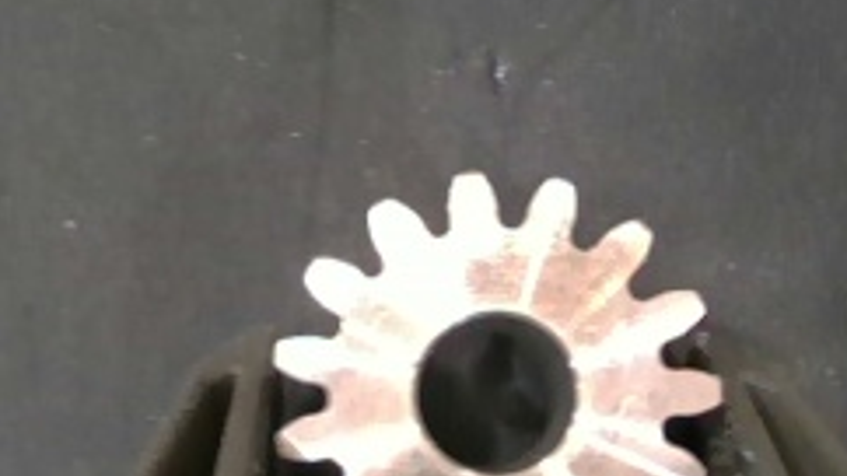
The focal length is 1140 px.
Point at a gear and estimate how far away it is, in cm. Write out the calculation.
Location: (502, 386)
Endpoints: (325, 403), (720, 386)
Apparent span = √((720 − 325)² + (403 − 386)²) = 395 px
Real span ≈ 4.0 cm
Distance = focal length × real span / apparent span = 1140 × 4.0 / 395 = 11.5 cm
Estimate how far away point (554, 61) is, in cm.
13.0
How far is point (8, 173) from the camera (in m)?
0.132
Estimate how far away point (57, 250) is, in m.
0.131
